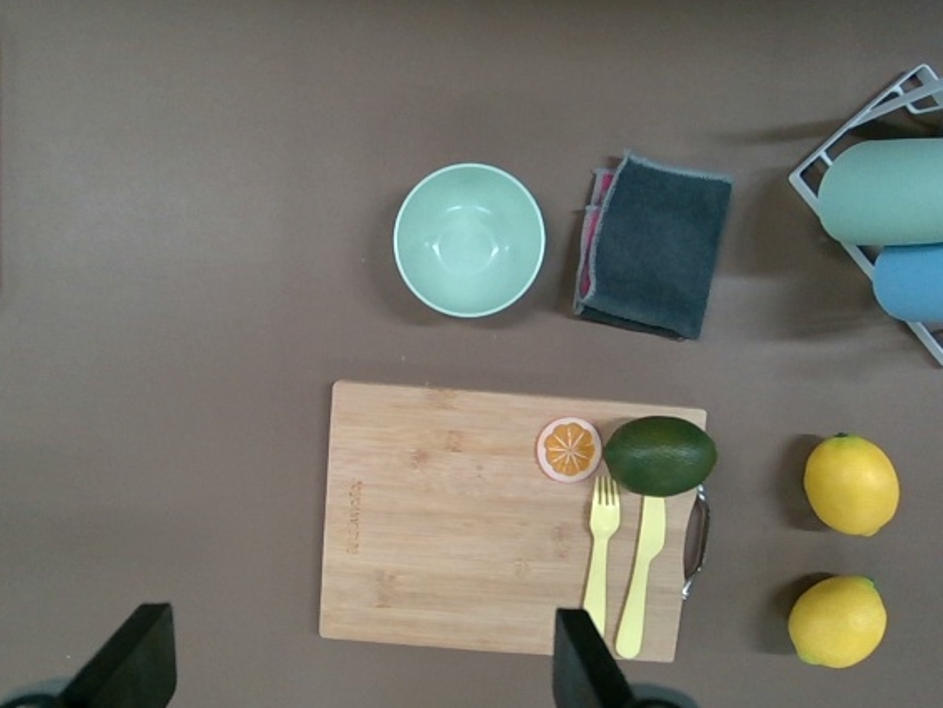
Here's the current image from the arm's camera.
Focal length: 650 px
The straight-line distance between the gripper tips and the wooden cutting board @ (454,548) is 17.0 inches.
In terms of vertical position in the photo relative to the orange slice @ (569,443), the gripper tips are further down.
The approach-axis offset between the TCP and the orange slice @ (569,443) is 15.8 inches.
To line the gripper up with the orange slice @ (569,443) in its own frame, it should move 6.0 inches to the right and 1.4 inches down.
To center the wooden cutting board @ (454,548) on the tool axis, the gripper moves 2.1 inches to the right and 5.2 inches down.
